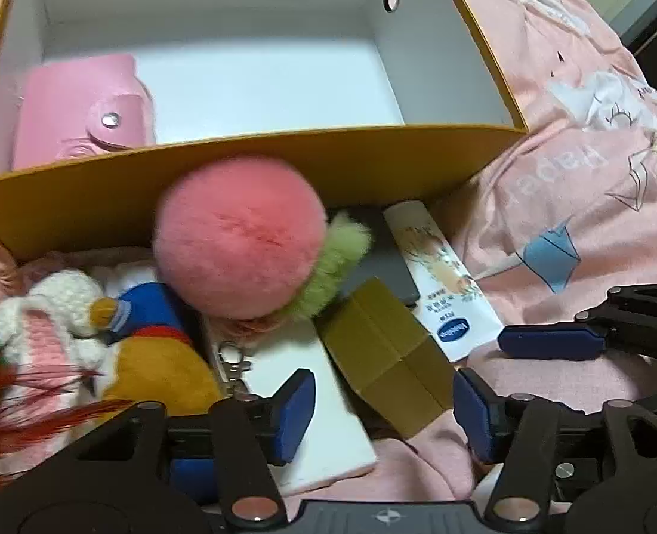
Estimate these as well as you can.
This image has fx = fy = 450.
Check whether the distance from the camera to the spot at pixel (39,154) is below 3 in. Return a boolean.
False
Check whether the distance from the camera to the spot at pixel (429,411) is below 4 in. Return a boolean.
False
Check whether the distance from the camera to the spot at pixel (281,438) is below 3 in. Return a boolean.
False
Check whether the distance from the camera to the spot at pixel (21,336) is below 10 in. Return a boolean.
True
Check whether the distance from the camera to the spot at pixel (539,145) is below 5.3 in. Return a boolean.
False
